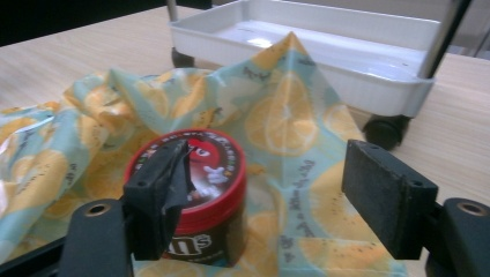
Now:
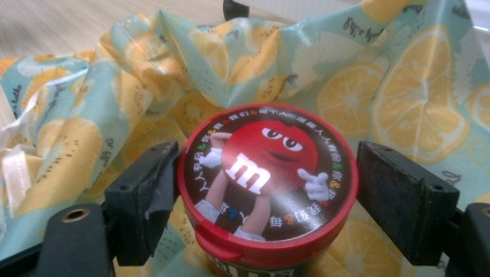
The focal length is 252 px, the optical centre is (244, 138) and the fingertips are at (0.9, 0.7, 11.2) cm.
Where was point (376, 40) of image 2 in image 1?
[269, 80]
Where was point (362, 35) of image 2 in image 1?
[257, 77]
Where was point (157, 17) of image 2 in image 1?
[109, 74]
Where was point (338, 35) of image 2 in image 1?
[241, 78]
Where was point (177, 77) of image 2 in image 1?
[128, 117]
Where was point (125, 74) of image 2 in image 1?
[85, 117]
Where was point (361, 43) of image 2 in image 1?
[258, 82]
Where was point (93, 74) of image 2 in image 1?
[58, 119]
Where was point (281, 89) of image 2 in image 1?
[212, 119]
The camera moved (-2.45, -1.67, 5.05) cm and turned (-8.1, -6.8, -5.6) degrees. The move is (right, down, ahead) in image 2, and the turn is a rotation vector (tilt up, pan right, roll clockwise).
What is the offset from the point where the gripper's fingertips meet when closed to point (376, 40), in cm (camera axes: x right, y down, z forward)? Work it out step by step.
Match in image 1: (269, 80)
Lens distortion: small
With the camera's turn undone = (269, 80) rotated by (8.1, 6.8, 5.6) degrees = (309, 44)
Parallax in x = 309 − 376 = -67 px
Pixels from centre = 309 − 244 = 65 px
Depth = (focal length × move right − pixels from centre × move ahead) / parallax = (252 × (-2.45) − 65 × 5.05) / (-67) = (-617.4 − 328.25) / (-67) = -945.65 / (-67) = 14.1 cm
Right of the camera = (x − centre x) × depth / focal length = (376 − 244) × 14.1 / 252 = 7.4 cm
Down from the camera = (y − centre y) × depth / focal length = (40 − 138) × 14.1 / 252 = -5.5 cm
From the fingertips = (right, down, depth) − fingertips = (7.4, -5.5, 14.1) − (0.9, 0.7, 11.2) = (6.5, -6.2, 2.9) cm
Between the fingers? no
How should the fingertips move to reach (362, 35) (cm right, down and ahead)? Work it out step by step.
Match in image 1: (257, 77)
Lens distortion: small
With the camera's turn undone = (257, 77) rotated by (8.1, 6.8, 5.6) degrees = (297, 40)
Parallax in x = 297 − 362 = -65 px
Pixels from centre = 297 − 244 = 53 px
Depth = (focal length × move right − pixels from centre × move ahead) / parallax = (252 × (-2.45) − 53 × 5.05) / (-65) = (-617.4 − 267.65) / (-65) = -885.05 / (-65) = 13.6 cm
Right of the camera = (x − centre x) × depth / focal length = (362 − 244) × 13.6 / 252 = 6.4 cm
Down from the camera = (y − centre y) × depth / focal length = (35 − 138) × 13.6 / 252 = -5.6 cm
From the fingertips = (right, down, depth) − fingertips = (6.4, -5.6, 13.6) − (0.9, 0.7, 11.2) = (5.5, -6.3, 2.4) cm
Between the fingers? no
